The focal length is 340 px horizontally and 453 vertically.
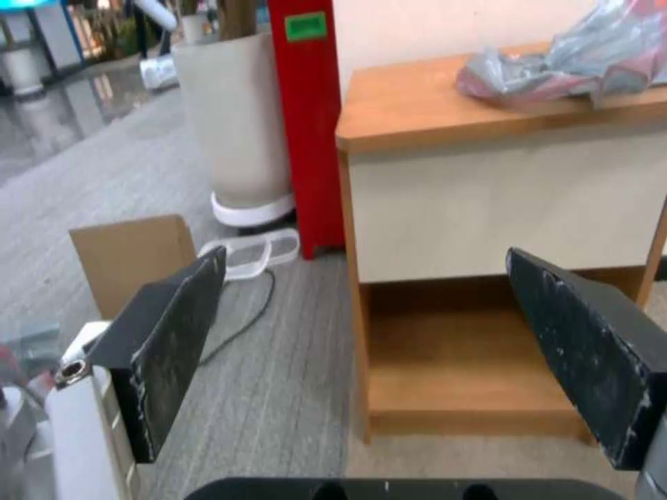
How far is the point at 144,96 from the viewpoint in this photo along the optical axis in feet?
11.601

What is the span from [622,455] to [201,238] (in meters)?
1.291

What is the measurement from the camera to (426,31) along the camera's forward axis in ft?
2.134

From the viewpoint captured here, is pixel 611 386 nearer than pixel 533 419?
Yes

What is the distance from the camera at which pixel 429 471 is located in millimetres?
571

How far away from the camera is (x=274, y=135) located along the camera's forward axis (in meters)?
1.042

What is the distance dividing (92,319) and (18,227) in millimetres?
968

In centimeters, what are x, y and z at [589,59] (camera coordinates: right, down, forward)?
(27.1, -15.1, 35.6)

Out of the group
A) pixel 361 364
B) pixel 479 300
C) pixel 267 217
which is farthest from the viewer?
pixel 267 217

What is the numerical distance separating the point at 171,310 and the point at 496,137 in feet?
1.227

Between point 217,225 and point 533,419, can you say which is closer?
point 533,419

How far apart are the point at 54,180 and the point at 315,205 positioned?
1.903 meters

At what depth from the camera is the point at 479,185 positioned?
0.398 m

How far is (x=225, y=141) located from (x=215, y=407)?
0.580 meters

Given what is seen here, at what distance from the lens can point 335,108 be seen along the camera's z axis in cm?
88.5

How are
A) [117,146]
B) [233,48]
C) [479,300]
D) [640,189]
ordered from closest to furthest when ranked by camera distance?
1. [640,189]
2. [479,300]
3. [233,48]
4. [117,146]

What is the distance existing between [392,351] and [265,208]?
62.2 centimetres

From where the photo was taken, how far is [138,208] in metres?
1.527

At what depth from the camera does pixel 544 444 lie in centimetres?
57.2

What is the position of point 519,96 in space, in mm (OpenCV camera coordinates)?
(202, -125, 366)

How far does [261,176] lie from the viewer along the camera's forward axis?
1.074 meters

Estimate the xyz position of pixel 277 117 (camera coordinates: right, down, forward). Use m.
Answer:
(-0.169, -0.300, 1.032)

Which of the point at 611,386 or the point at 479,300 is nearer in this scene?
the point at 611,386
